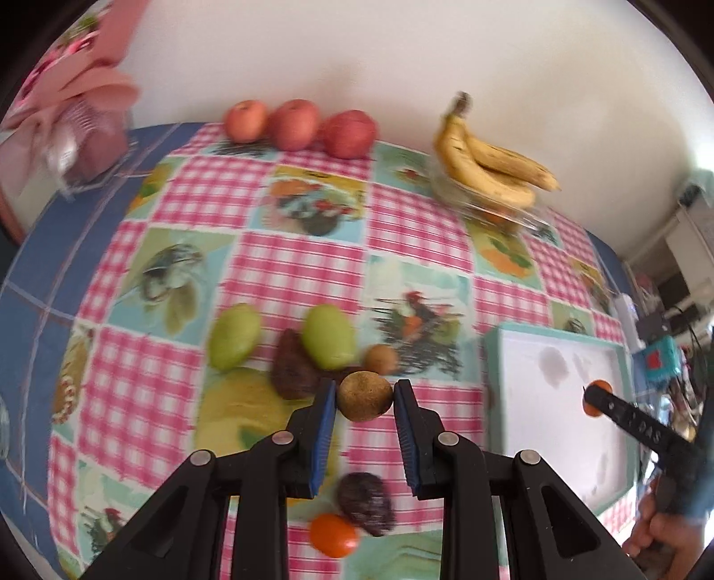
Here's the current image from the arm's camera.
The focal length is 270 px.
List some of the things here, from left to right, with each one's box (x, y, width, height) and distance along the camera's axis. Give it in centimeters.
green fruit: [208, 303, 53, 68], 17.1 cm
red apple: [224, 100, 44, 43], 27.5 cm
red apple: [269, 99, 51, 52], 28.1 cm
green fruit: [302, 304, 55, 66], 18.5 cm
orange tomato: [309, 514, 50, 44], 12.9 cm
red apple: [322, 110, 56, 49], 29.1 cm
dark wrinkled avocado: [336, 472, 59, 65], 14.4 cm
yellow banana: [434, 93, 101, 115], 25.7 cm
yellow banana: [465, 130, 95, 61], 28.1 cm
white tray: [485, 323, 152, 191], 24.5 cm

